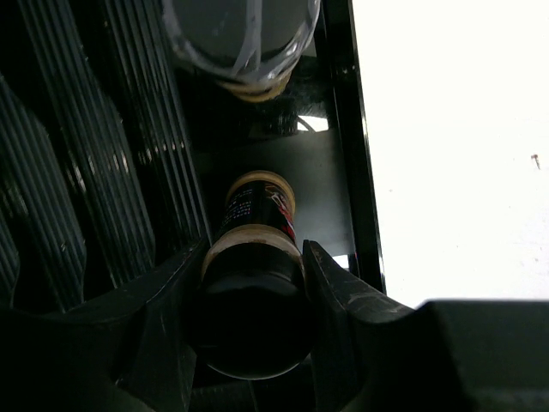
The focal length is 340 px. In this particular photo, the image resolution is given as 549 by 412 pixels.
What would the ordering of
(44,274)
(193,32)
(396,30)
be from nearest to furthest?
(193,32) < (396,30) < (44,274)

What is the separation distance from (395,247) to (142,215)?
15.9 centimetres

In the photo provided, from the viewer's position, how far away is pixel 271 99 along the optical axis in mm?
190

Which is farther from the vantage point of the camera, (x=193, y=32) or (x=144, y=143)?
(x=144, y=143)

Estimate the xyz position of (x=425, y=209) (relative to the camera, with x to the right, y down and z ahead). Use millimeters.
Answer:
(99, 0, 210)

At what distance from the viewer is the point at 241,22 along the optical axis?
3.38 inches

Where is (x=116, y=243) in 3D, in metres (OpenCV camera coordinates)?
(-0.094, 0.021, 0.207)

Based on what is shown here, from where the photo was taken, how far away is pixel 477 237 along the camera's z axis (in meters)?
0.215

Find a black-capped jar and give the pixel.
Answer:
(257,206)

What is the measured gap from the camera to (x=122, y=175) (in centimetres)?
19.5

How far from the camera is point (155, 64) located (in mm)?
182

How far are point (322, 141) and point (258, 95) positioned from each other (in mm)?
47

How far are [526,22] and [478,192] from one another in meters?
0.095

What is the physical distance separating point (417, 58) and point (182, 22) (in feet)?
0.493

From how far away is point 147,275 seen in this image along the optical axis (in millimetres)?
100

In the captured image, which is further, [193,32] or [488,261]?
[488,261]

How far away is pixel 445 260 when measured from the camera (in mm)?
219

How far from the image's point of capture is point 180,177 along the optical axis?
19.8 cm
